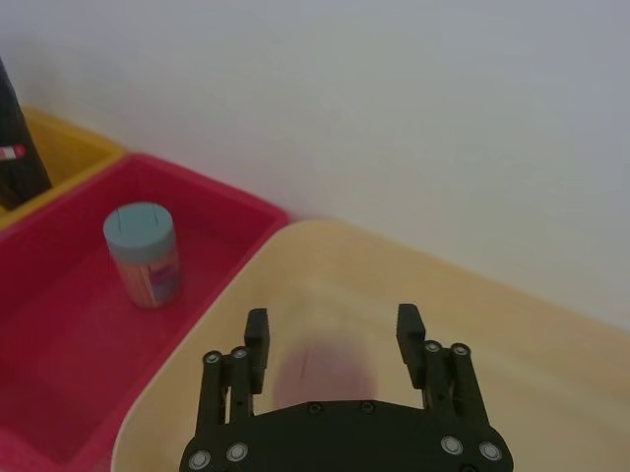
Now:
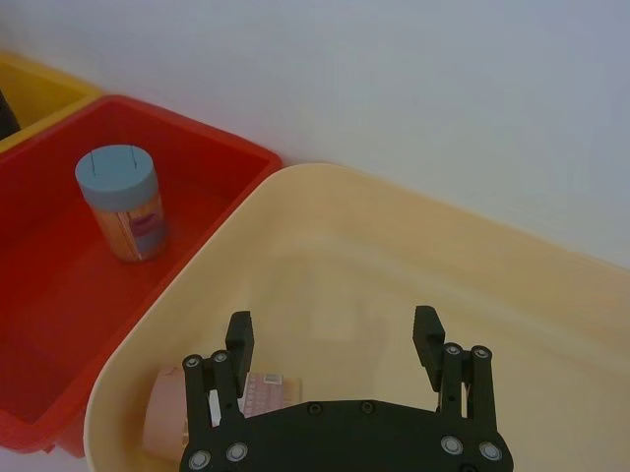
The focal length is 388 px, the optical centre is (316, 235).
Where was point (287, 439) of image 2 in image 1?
on the gripper
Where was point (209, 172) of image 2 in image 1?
[221, 225]
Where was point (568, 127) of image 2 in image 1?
[544, 194]
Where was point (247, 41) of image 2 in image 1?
[259, 113]
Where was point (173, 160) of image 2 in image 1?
[189, 213]
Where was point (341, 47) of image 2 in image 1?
[342, 121]
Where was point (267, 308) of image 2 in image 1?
[273, 354]
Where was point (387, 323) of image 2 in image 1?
[386, 369]
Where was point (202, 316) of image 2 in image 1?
hidden
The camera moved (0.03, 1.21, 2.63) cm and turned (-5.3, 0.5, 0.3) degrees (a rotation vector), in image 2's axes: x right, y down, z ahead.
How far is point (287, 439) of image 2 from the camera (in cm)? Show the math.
Match in image 1: it moves with the camera, so can't triangulate
Depth by eye ≈ 10.1 cm
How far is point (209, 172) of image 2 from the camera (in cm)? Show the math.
Match in image 1: (221, 225)
Lens distortion: small
Corrected for the turn = (221, 225) rotated by (5.3, -0.5, -0.3) degrees = (217, 189)
Shift in y = 189 - 172 = 17 px
Pixels from centre = 189 - 235 = -46 px
Depth = (focal length · move down - pixels from centre · move ahead) / shift = (388 · 1.21 - (-46) · 2.63) / 17 = (469.48 - (-120.98)) / 17 = 590.46 / 17 = 34.7 cm
